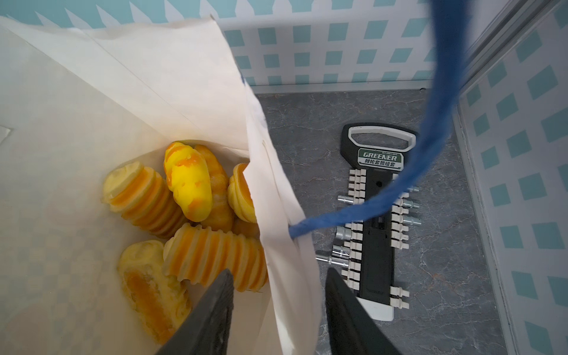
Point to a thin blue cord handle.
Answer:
(437,132)

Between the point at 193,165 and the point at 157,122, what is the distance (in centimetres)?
6.4

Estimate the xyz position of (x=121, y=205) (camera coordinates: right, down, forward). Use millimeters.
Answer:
(-183, 39, 230)

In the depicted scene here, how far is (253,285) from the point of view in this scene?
0.27 m

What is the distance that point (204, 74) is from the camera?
0.433 ft

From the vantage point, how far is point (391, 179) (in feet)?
1.06

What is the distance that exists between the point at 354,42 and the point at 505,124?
268 millimetres

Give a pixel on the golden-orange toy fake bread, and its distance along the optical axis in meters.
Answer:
(197, 246), 0.244 meters

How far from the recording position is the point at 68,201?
20.0 cm

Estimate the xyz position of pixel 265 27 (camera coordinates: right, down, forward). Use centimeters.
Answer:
(-2.3, -22.4, 33.2)

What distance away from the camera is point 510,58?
1.001ft

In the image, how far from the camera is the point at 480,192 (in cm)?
34.5

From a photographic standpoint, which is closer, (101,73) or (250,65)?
(101,73)

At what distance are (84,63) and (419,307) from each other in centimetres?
43.7

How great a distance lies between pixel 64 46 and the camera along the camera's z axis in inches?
4.81

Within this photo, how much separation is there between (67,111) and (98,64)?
61 millimetres

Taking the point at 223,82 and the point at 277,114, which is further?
the point at 277,114

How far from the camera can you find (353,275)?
29.0cm

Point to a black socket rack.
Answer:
(376, 246)

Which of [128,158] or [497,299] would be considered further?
[497,299]
